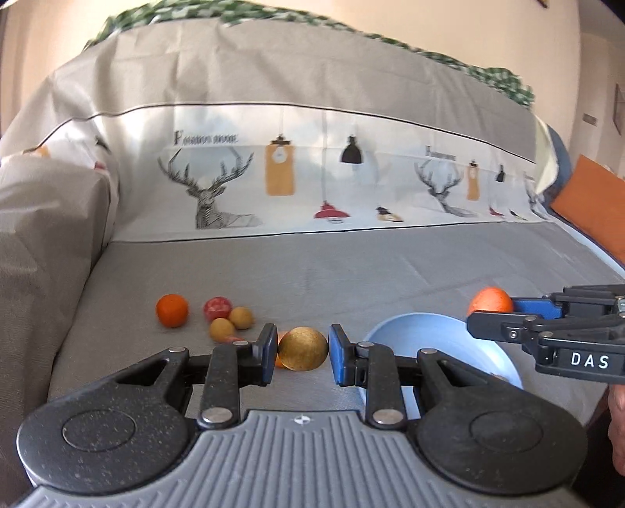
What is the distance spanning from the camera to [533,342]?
10.0 cm

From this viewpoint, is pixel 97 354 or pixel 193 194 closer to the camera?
pixel 97 354

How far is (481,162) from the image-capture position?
0.780 meters

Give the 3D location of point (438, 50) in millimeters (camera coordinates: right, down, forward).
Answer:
(453, -711, 715)

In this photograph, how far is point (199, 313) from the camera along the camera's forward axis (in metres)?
0.335

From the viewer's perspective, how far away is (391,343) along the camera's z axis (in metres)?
0.318

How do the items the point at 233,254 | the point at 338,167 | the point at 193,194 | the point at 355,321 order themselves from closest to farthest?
the point at 355,321, the point at 233,254, the point at 193,194, the point at 338,167

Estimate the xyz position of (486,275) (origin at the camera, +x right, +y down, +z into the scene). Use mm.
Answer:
(355, 30, 488)

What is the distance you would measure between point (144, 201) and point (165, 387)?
546 millimetres

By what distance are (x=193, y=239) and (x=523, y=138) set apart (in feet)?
4.044

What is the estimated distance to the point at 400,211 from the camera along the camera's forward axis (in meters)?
0.674

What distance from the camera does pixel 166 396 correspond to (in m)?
0.066

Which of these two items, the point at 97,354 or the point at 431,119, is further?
the point at 431,119

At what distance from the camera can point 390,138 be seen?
0.658 metres

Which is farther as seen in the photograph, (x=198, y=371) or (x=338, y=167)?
(x=338, y=167)

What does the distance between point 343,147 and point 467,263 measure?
1.217 feet

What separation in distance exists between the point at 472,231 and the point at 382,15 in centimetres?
69.6

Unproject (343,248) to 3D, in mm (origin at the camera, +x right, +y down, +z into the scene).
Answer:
(68, -21, 512)

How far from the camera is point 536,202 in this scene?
3.155 feet

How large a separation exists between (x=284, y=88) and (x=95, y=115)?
15.63 inches

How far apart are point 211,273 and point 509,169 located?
3.476ft

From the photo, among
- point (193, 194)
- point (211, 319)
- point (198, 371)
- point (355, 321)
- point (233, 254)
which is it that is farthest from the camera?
point (193, 194)

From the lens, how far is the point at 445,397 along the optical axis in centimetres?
6.3
